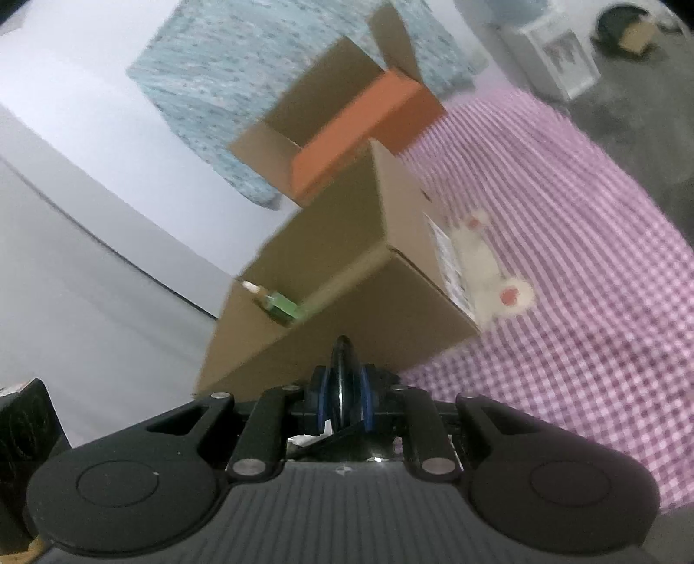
> What's the depth of point (369, 333) in this frame? (in millimeters) No need to be exact. Return JSON.
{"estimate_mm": 235}
> How much larger is the depth of point (177, 106) than that of point (117, 194)? (in millimeters) No need to be exact. Return JSON.
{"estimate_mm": 259}
> Point (240, 82) vs point (97, 316): is the first one nearer the camera? Return JSON.
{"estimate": false}
> Determine whether point (240, 38) is located at a distance greater than 490 millimetres from the camera. Return JSON.
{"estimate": true}
> distance point (240, 38) and point (97, 316)
(in millimeters) No need to be exact. Return JSON.
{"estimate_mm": 1252}
> What's the camera's distance to point (291, 136)? (in millimeters) No need to be exact. Return JSON.
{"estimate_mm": 1001}
> How far is point (369, 333) located from point (291, 136)? (in millimeters) No need to be exact. Return JSON.
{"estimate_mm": 975}
